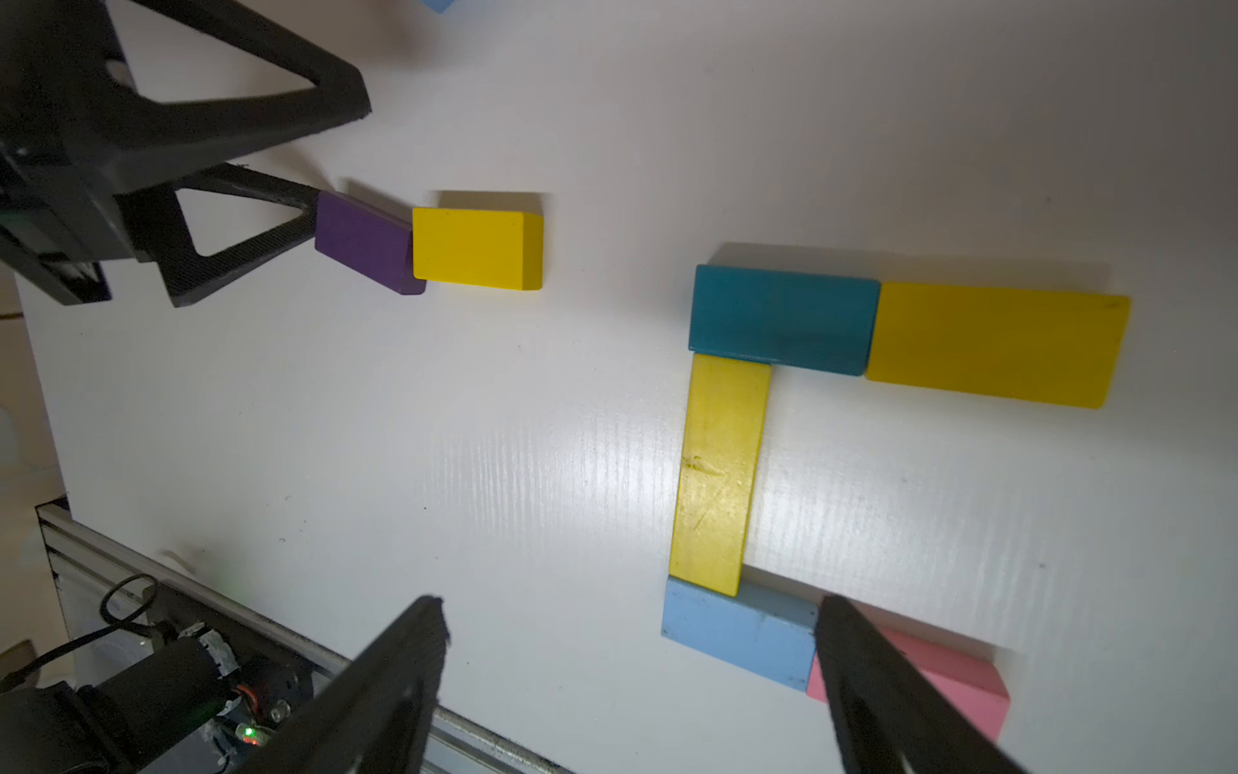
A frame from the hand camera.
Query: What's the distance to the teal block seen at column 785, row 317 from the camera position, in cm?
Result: Approximately 14.8cm
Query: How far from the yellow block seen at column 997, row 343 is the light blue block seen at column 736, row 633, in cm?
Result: Approximately 13.2cm
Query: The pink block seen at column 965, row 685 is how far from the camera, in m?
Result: Approximately 0.150m
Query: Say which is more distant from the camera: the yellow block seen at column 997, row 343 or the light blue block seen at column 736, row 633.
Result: The light blue block
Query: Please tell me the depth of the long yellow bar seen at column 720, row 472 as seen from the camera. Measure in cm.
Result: Approximately 16.9cm
